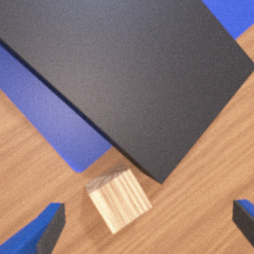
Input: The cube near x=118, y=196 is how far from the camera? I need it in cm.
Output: 23.5 cm
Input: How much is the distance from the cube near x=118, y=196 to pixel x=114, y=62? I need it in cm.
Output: 11.8 cm
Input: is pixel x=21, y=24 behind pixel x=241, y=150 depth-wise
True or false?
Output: false
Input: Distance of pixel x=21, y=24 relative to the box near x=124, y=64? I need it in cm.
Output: 8.4 cm
